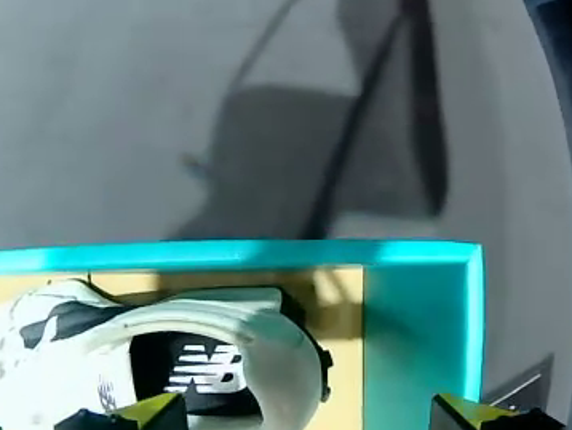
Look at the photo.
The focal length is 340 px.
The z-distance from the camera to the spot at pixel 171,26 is 27.3 cm.
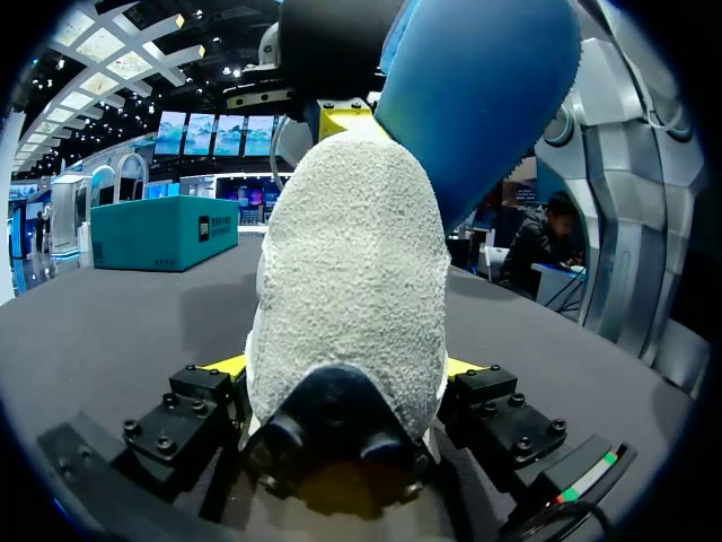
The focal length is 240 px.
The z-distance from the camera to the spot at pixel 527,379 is 13.7 cm.
